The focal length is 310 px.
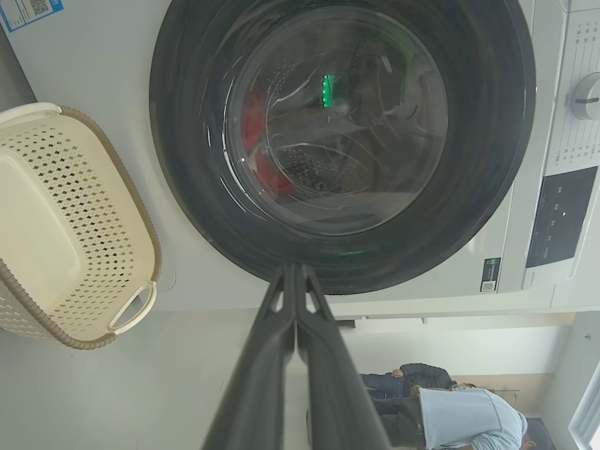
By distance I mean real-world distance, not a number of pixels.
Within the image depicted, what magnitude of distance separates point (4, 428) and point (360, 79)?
67.5 cm

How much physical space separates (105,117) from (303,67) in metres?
0.277

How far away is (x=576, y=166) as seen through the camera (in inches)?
15.25

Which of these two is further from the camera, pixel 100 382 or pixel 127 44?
pixel 100 382

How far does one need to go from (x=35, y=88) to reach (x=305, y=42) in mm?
369

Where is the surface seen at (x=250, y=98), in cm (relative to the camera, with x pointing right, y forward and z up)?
(-6.6, 42.0, 17.1)

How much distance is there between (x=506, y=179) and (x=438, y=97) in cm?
12.6

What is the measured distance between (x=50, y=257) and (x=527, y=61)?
0.642 metres

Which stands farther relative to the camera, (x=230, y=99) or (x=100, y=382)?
(x=100, y=382)

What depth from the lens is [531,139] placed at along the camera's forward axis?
37.4cm

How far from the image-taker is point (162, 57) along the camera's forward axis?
0.348 metres

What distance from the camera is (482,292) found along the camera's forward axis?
18.55 inches

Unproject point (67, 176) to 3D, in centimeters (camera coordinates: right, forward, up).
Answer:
(-33.7, 42.9, 7.0)

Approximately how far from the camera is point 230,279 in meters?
0.514

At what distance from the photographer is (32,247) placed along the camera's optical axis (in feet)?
1.352

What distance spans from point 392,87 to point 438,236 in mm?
202

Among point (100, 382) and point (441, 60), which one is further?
point (100, 382)

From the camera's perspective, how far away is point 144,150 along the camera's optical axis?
43.0cm

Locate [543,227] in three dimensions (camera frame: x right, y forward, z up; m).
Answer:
(0.334, 0.422, -0.003)

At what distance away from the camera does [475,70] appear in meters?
0.342

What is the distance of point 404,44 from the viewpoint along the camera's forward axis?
0.366 m
